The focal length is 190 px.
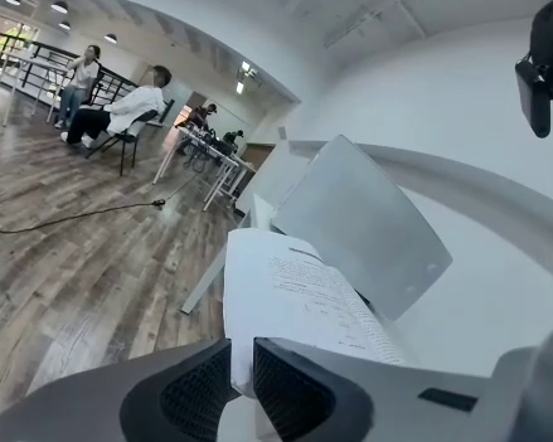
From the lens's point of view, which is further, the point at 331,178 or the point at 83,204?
the point at 83,204

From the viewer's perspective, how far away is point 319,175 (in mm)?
404

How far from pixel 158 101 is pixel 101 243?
4.958 ft

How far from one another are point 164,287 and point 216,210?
5.720 ft

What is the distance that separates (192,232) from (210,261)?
1.254 feet

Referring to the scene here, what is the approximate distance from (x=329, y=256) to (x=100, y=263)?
1.098m

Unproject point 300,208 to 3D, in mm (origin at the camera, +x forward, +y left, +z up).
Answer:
(419, -52, 27)

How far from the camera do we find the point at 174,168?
2.993 meters

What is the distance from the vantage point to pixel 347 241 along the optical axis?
0.436 metres

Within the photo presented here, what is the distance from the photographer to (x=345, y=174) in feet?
1.326

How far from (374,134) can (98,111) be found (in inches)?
95.31

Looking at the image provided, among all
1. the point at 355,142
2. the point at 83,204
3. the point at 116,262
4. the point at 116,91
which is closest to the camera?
the point at 116,262

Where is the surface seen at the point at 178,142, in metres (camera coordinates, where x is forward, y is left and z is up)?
(1.917, 1.062, 0.905)

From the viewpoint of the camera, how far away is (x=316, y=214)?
0.423 metres

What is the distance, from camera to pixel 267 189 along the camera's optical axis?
282.5cm

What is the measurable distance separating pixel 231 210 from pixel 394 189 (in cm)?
283.5

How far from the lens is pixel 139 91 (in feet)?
4.537

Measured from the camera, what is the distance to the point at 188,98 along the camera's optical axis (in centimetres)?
424.0

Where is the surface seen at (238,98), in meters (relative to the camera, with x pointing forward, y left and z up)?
(4.382, 0.838, 3.072)

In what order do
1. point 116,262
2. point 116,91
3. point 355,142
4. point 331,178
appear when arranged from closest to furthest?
point 331,178, point 116,262, point 355,142, point 116,91

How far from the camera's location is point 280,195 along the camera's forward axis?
237.5cm

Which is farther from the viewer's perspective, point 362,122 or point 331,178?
point 362,122

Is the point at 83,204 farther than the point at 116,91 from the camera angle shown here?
No
